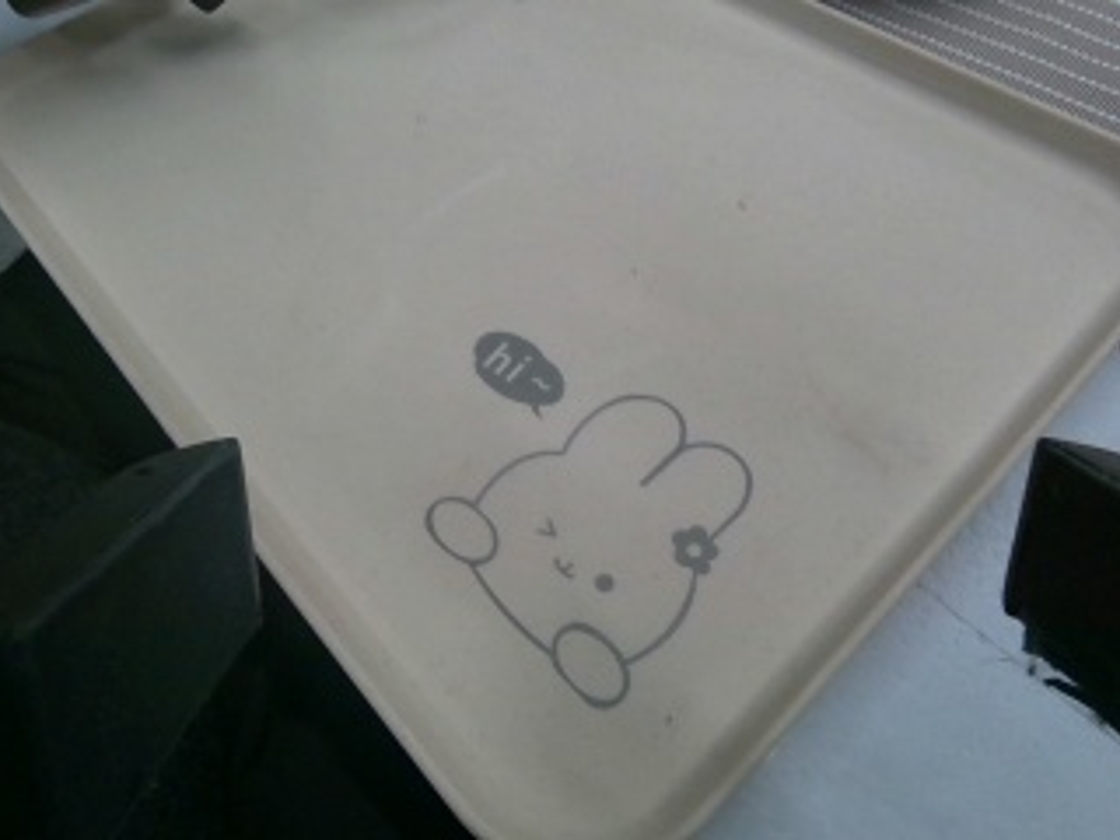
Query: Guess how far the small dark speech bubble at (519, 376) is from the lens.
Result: Estimated at 22.0 cm.
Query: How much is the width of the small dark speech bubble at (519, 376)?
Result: Looks like 1.7 cm.
